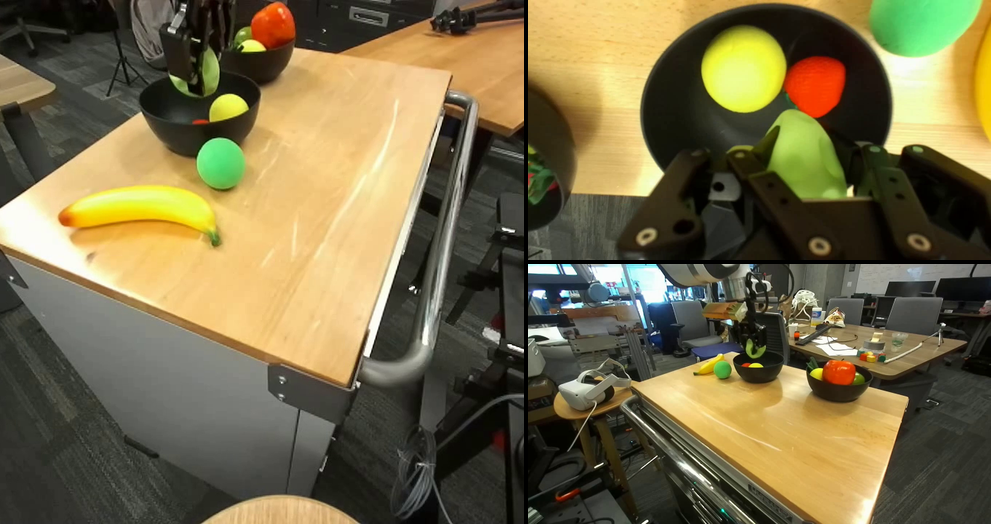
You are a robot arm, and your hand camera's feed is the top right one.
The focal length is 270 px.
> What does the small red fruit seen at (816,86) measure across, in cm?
4.4 cm
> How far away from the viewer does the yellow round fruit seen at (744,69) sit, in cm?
16.6 cm
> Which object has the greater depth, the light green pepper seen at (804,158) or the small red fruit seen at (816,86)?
the small red fruit
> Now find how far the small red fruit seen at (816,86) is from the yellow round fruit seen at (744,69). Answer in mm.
56 mm
